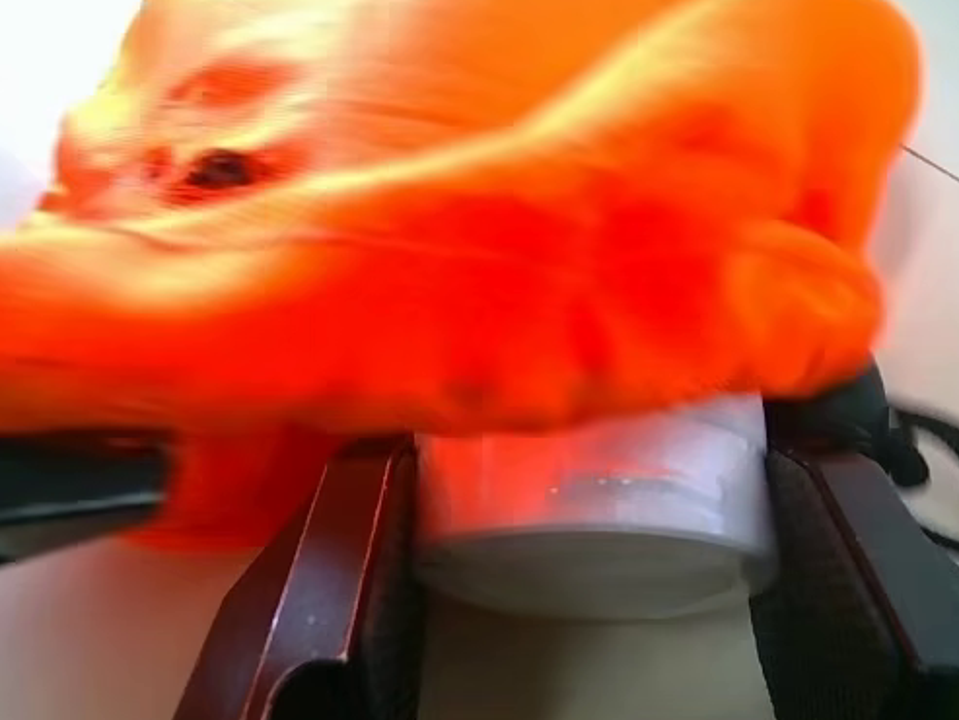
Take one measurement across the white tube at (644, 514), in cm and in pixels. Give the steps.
Physical size: about 3.3 cm
Endpoints: (425, 545), (768, 498)
Size in the image = sqrt((768 - 425)^2 + (545 - 498)^2) = 346 px
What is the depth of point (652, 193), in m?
0.061
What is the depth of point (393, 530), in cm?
6.9
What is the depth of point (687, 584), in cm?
7.9
